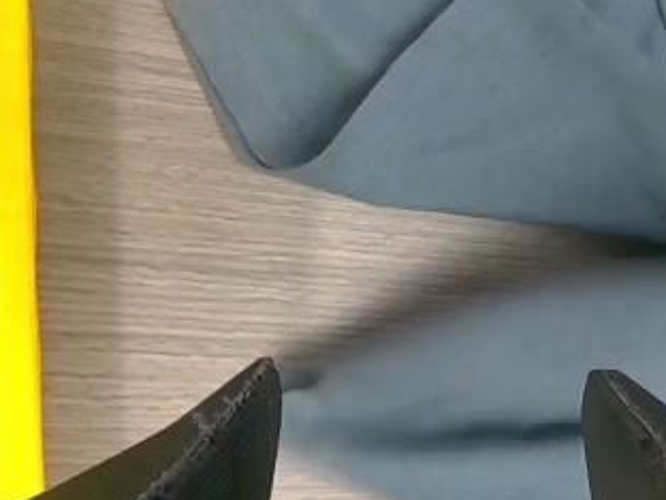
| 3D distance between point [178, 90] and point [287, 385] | 11 cm |
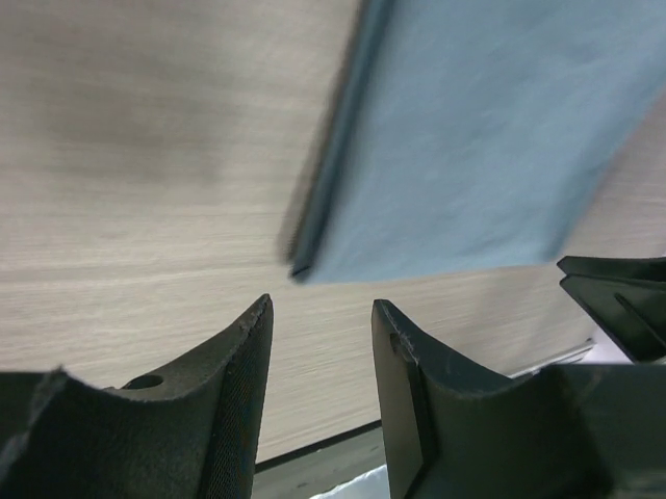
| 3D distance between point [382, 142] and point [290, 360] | 17 cm |
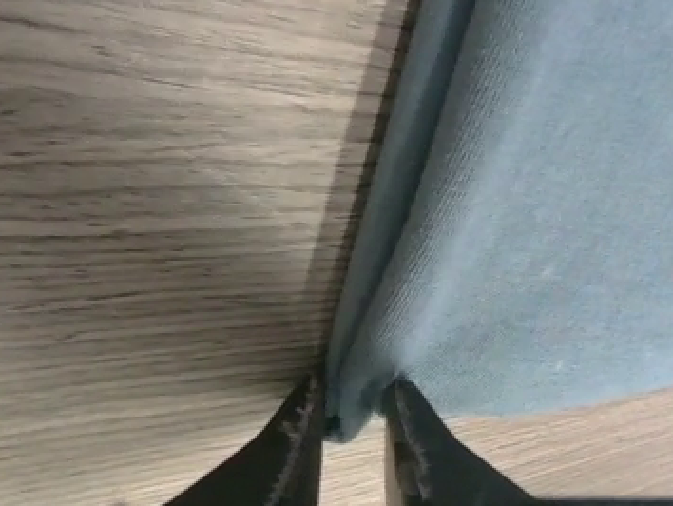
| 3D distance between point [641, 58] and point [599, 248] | 4 cm |
